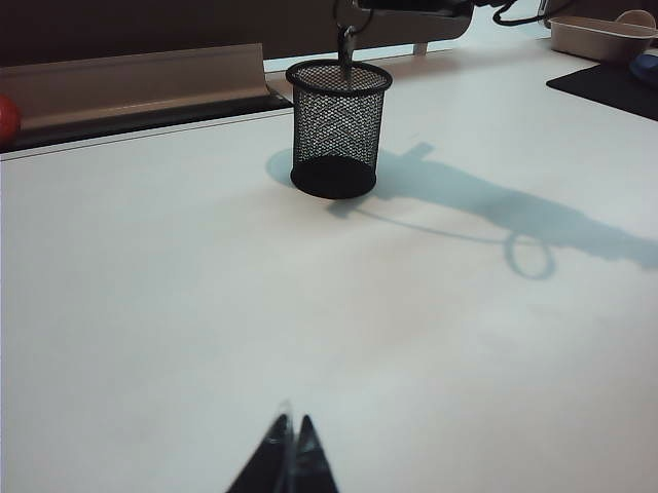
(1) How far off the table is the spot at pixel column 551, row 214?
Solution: Its height is 0.0 inches.
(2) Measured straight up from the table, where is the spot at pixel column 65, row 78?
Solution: It's 1.5 inches up.
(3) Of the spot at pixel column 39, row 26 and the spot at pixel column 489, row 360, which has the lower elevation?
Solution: The spot at pixel column 489, row 360 is lower.
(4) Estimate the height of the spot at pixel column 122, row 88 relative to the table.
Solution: Its height is 0.7 inches.
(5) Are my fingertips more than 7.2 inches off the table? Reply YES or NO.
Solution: NO.
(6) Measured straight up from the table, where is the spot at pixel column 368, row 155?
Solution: Its height is 1.5 inches.
